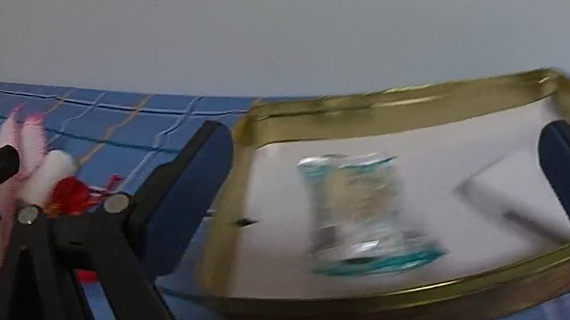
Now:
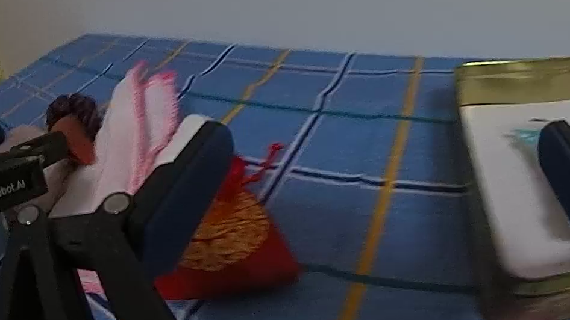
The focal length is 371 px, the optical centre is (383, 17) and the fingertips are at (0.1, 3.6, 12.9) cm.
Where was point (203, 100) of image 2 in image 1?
[74, 139]
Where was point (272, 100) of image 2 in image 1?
[125, 139]
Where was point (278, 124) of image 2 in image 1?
[123, 160]
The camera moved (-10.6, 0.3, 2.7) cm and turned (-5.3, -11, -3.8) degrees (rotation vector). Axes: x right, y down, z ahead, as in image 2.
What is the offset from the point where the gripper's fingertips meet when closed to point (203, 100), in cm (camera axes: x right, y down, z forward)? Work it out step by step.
Same point in image 1: (74, 139)
Lens distortion: too large to triangulate
Depth ≈ 32.6 cm
Right of the camera ≈ -17.5 cm
Down from the camera ≈ 8.2 cm
From the fingertips = (right, down, depth) − fingertips = (-17.5, 8.2, 32.6) − (0.1, 3.6, 12.9) = (-17.6, 4.6, 19.7) cm
Is that point where the fingertips would close? no
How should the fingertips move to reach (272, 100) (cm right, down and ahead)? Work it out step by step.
Same point in image 1: (125, 139)
Lens distortion: too large to triangulate
Depth ≈ 32.6 cm
Right of the camera ≈ -10.2 cm
Down from the camera ≈ 7.7 cm
From the fingertips = (right, down, depth) − fingertips = (-10.2, 7.7, 32.6) − (0.1, 3.6, 12.9) = (-10.3, 4.1, 19.7) cm
Is that point where the fingertips would close? no
